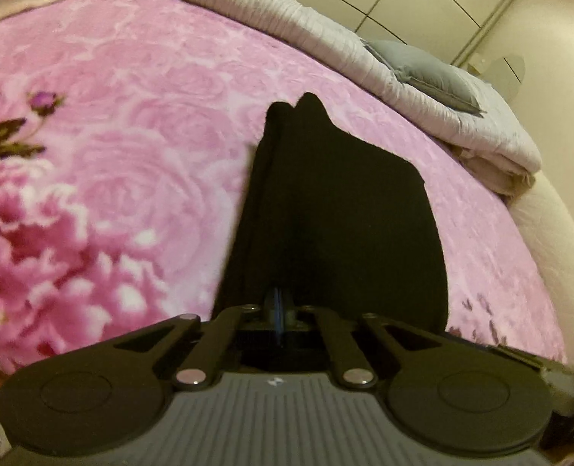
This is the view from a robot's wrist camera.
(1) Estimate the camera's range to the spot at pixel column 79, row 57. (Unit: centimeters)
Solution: 23.4 cm
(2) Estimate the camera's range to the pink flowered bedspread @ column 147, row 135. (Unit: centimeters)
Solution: 21.9 cm
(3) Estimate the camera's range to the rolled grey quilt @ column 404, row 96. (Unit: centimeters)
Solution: 77.1 cm
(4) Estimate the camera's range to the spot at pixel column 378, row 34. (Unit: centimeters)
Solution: 179.7 cm
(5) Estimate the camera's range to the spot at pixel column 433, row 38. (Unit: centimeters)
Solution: 174.2 cm
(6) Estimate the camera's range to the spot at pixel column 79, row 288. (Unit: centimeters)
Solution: 12.2 cm
